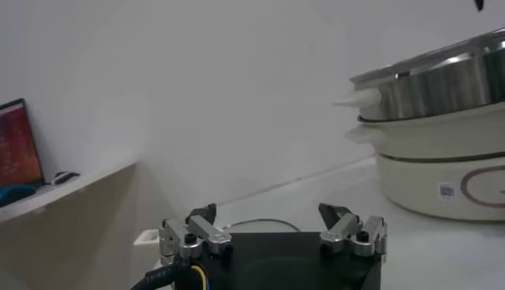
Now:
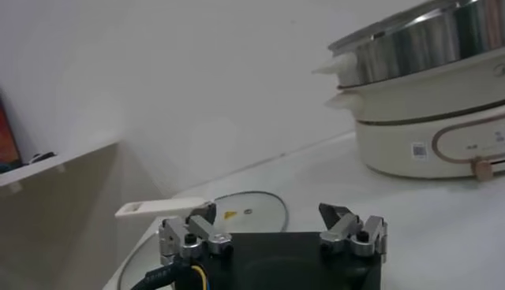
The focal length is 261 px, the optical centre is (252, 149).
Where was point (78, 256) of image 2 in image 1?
[91, 274]
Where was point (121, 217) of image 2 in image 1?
[139, 246]
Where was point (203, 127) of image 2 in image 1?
[219, 150]
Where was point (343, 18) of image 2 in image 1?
[361, 46]
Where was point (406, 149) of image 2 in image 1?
[433, 188]
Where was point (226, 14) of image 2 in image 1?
[246, 41]
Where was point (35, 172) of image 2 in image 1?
[59, 197]
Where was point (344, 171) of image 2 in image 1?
[364, 203]
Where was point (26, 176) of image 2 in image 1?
[51, 201]
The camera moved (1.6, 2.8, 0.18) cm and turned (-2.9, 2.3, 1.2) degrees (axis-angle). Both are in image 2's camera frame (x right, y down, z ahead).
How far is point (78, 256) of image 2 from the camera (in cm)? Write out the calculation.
Same point in image 1: (91, 274)
Lens distortion: small
Without the rotation = (91, 274) rotated by (2.9, -2.3, -1.2) degrees = (83, 264)
Parallax in y = 264 - 256 = 8 px, too small to triangulate
Depth ~ 81.3 cm
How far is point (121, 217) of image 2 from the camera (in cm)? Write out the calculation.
Same point in image 1: (139, 246)
Lens distortion: small
Without the rotation = (139, 246) rotated by (2.9, -2.3, -1.2) degrees = (130, 235)
Parallax in y = 235 - 217 = 18 px
Pixels from centre = 235 - 149 = 86 px
Depth = (focal length * move down - pixels from centre * move ahead) / parallax = (261 * 2.8 - 86 * 0.18) / 18 = (730.8 - 15.48) / 18 = 715.32 / 18 = 39.7 cm
